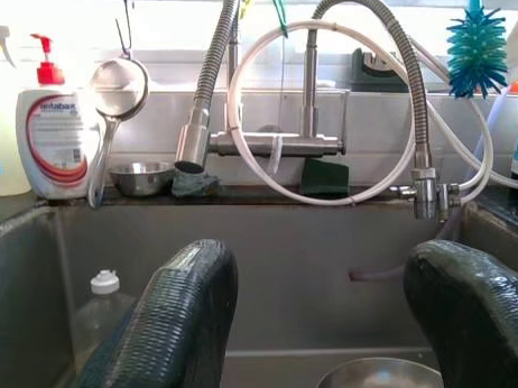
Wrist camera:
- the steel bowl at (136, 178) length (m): 0.074
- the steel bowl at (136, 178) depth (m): 0.549
